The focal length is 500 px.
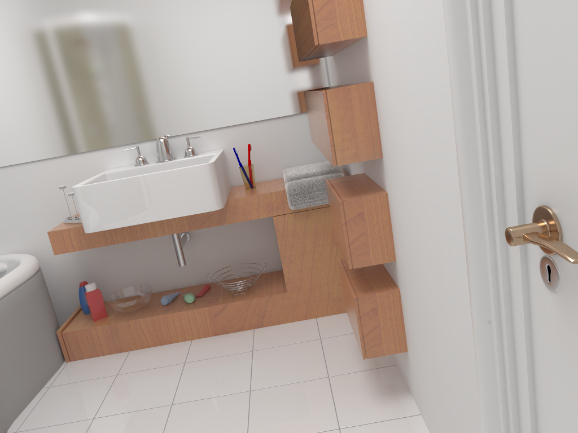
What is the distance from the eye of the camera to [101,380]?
2.39 m

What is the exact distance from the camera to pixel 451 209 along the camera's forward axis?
1.04 metres

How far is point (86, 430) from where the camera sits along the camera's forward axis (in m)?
2.03

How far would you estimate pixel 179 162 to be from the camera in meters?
2.63

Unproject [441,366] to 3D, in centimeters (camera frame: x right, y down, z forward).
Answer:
(41, 41, 136)

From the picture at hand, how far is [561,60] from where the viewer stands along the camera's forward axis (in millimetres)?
553

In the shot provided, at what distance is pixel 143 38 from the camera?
8.52ft

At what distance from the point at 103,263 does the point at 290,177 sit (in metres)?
1.25

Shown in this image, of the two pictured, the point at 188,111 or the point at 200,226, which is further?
the point at 188,111

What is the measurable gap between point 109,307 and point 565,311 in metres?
2.62

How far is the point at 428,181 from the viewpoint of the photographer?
1166 mm

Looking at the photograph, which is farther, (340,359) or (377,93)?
(340,359)

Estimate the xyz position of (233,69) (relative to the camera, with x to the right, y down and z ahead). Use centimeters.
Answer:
(-29, -78, 265)

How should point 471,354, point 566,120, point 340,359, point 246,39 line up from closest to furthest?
point 566,120, point 471,354, point 340,359, point 246,39

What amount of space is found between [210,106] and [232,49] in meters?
0.32

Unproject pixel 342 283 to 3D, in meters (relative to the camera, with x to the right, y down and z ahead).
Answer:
(0.23, 0.29, 2.14)

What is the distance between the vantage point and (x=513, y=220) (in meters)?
0.72

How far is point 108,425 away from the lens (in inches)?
79.8

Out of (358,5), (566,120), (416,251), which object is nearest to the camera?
(566,120)

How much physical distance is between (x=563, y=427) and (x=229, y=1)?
8.00ft

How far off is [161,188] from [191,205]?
15 centimetres

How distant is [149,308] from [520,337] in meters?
2.27

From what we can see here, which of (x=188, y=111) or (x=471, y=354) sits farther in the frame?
(x=188, y=111)
